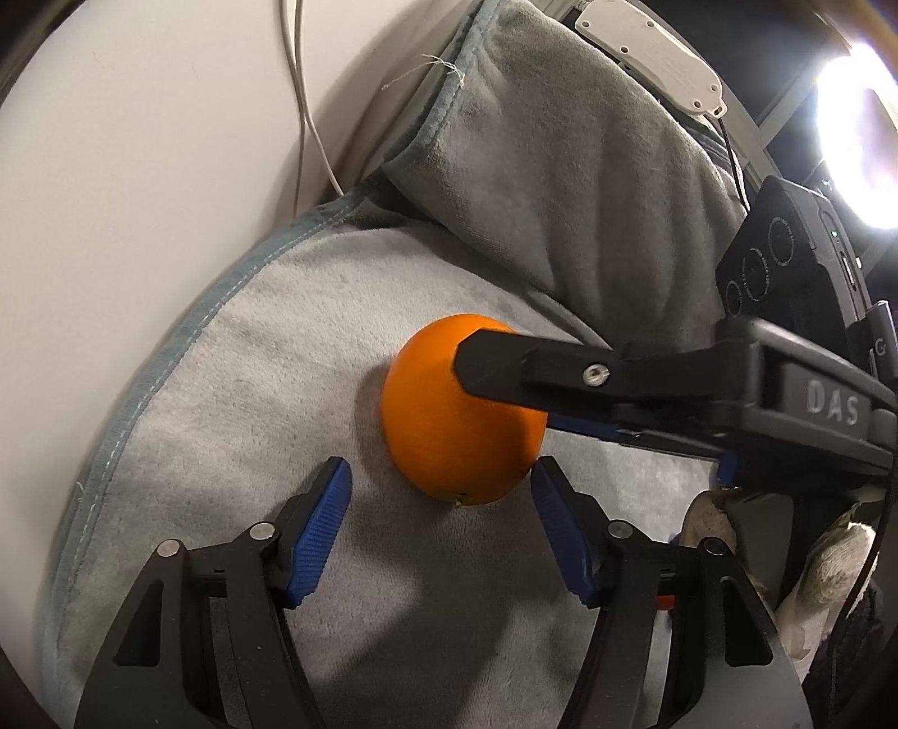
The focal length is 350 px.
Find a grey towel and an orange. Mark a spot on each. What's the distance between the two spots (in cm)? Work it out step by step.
Grey towel: at (242, 393), depth ≈ 12.0 cm
Orange: at (463, 418), depth ≈ 10.7 cm
Difference across the image ≈ 8.6 cm
Depth difference = 12.0 - 10.7 = 1.3 cm
Distance = √(difference across the image² + depth difference²) = √(8.6² + 1.3²) = 8.7 cm
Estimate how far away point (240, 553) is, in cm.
6.4
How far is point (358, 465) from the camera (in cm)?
13.0
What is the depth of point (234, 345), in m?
0.128
